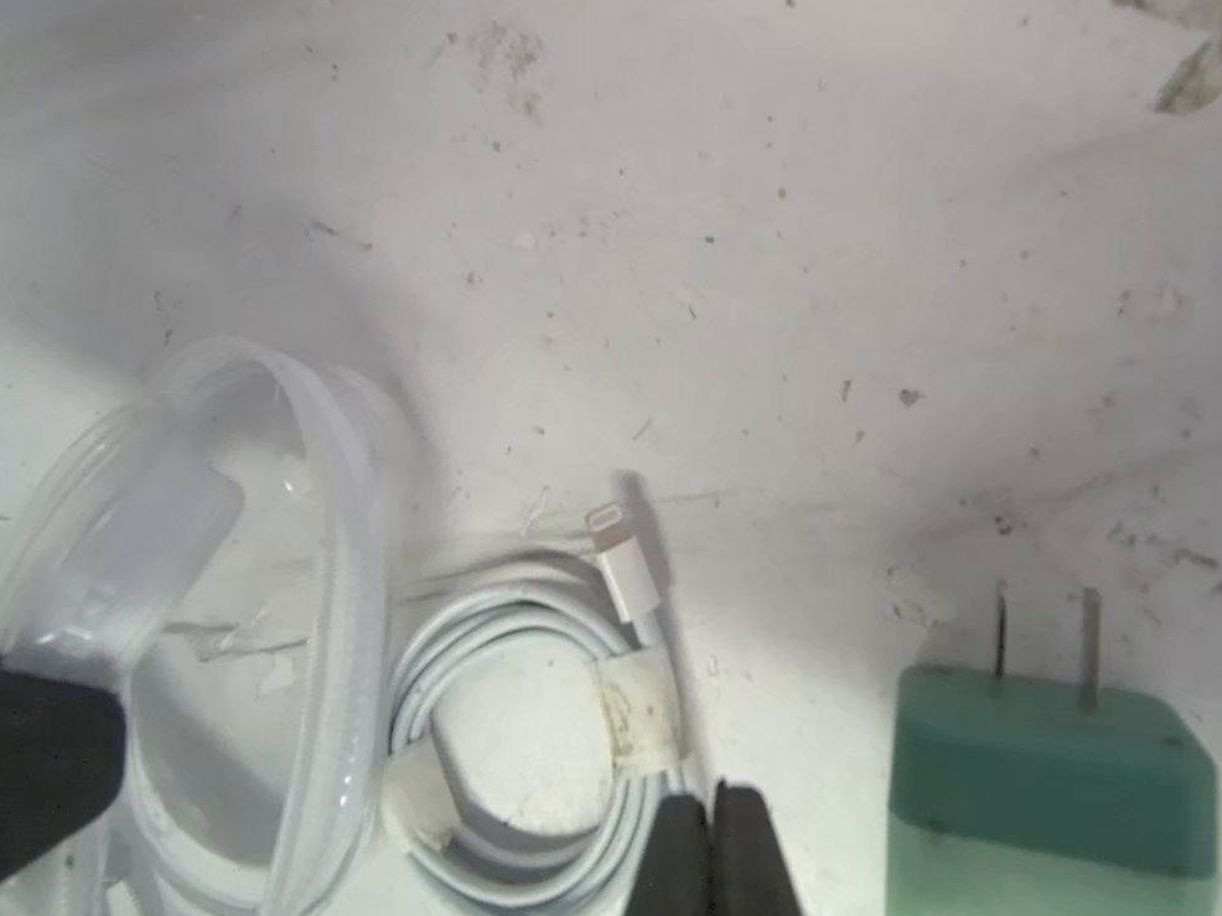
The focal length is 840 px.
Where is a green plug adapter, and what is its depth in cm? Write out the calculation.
Pixel: (1052, 785)
Endpoints: (889, 847), (1214, 861)
Span in the image = sqrt((1214 - 889)**2 + (861 - 847)**2) = 325 px
Physical span ~ 4.0 cm
Distance from the camera = focal length * physical span / span in the image = 840 * 4.0 / 325 = 10.3 cm
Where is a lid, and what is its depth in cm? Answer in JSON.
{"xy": [250, 723], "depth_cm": 17.3}
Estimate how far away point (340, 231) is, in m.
0.17
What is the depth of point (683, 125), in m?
0.15
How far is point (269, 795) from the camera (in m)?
0.17
